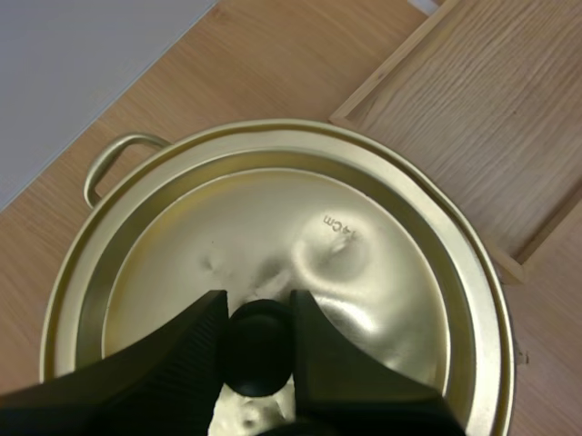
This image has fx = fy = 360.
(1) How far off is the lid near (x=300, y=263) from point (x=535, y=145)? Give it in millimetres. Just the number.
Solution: 200
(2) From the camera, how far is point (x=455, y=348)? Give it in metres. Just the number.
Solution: 0.129
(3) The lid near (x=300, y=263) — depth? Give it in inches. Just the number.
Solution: 5.5
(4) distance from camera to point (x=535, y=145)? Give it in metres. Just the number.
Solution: 0.238
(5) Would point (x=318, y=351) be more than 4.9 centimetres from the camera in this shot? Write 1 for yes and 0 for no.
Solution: 1
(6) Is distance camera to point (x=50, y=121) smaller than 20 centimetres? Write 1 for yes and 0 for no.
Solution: 0
